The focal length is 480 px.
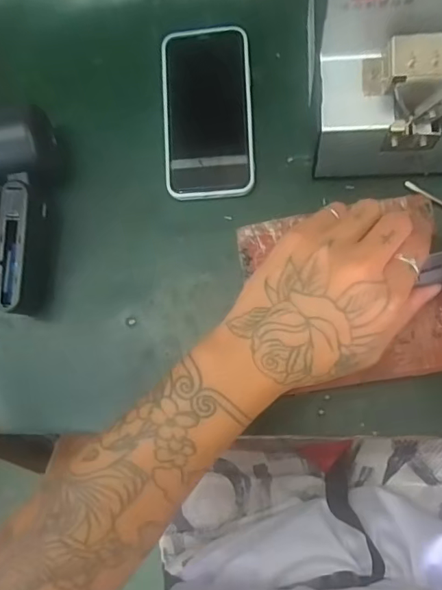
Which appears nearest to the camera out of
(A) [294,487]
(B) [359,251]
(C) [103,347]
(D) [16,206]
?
(B) [359,251]

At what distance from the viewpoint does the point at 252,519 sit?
504 mm

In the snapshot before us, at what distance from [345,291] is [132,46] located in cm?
31.6

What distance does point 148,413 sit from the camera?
0.283 metres

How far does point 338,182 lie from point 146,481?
27.9 centimetres

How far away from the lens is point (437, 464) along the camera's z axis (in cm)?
49.4

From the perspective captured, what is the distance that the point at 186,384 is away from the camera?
0.282 meters

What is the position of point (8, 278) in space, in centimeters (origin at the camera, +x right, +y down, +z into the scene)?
(-16.7, -1.2, 38.6)

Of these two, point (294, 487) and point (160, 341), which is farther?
point (294, 487)

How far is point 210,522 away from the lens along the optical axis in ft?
1.644

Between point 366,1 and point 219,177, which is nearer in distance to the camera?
point 366,1

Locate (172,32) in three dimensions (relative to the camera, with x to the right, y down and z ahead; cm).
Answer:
(-4.2, -22.9, 44.1)

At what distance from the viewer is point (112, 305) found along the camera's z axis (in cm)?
42.2

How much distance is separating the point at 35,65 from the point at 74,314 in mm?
226

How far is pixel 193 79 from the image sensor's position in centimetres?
42.6

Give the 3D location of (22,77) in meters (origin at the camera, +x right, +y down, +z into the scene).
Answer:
(-0.178, -0.194, 0.456)

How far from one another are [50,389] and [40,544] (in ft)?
0.536

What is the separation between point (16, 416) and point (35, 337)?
2.65 inches

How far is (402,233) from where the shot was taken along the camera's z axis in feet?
0.932

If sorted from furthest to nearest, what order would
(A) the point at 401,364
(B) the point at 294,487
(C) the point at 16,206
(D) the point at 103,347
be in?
(B) the point at 294,487, (D) the point at 103,347, (C) the point at 16,206, (A) the point at 401,364

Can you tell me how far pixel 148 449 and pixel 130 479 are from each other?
20mm

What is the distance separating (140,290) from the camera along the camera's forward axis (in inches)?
16.16

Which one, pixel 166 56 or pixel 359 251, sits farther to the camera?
pixel 166 56
